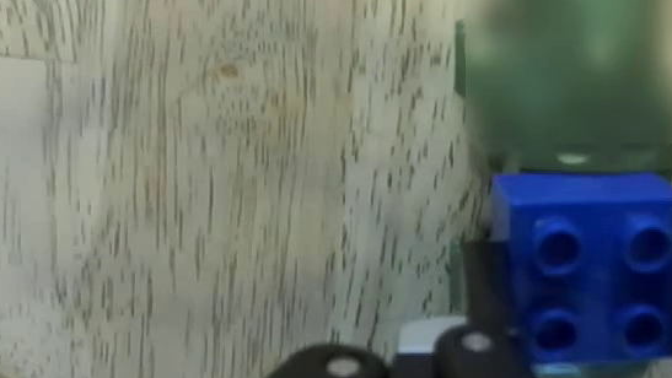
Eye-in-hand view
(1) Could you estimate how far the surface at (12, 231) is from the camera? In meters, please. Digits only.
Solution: 0.234
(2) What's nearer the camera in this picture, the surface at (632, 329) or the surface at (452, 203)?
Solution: surface at (632, 329)
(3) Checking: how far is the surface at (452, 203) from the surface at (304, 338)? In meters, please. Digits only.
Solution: 0.053
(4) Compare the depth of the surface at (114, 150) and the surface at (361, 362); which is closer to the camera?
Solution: surface at (361, 362)
